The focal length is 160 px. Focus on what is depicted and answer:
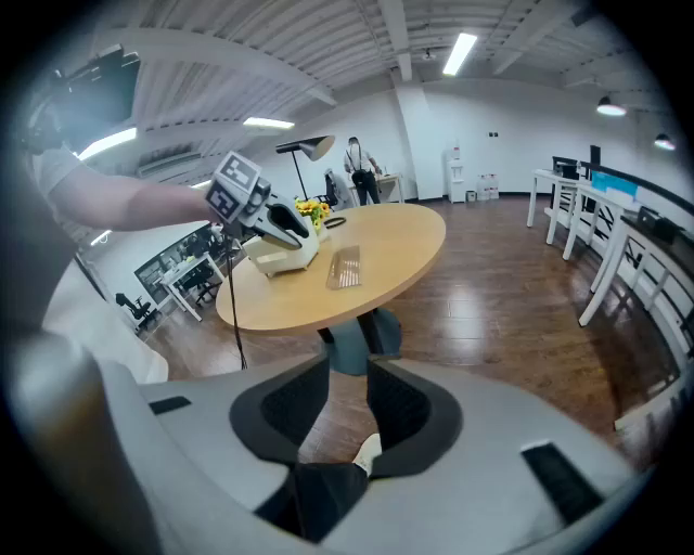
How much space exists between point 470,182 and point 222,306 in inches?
168.87

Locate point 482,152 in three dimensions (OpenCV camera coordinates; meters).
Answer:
(2.739, -2.529, 2.309)

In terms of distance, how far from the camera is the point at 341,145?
3.11 metres

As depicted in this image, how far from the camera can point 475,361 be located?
2.228 ft

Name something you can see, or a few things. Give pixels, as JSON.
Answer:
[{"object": "shoe", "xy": [369, 450]}]

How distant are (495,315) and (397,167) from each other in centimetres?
349.9

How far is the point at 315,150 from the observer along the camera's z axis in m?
0.57

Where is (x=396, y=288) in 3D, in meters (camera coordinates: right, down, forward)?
(0.090, 0.025, 0.298)

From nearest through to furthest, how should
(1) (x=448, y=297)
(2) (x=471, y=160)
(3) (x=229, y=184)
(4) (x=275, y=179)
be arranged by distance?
(3) (x=229, y=184) → (1) (x=448, y=297) → (2) (x=471, y=160) → (4) (x=275, y=179)

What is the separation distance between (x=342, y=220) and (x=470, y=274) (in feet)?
3.87

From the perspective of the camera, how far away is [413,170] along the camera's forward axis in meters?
3.10

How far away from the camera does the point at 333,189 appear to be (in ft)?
11.24

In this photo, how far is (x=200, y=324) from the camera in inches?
67.06

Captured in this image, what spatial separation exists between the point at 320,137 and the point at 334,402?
125.3cm

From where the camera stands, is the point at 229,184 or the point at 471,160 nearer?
the point at 229,184

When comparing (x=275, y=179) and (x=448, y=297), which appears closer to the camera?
(x=448, y=297)

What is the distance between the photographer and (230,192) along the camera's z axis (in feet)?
0.57

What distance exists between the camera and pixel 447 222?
7.173ft
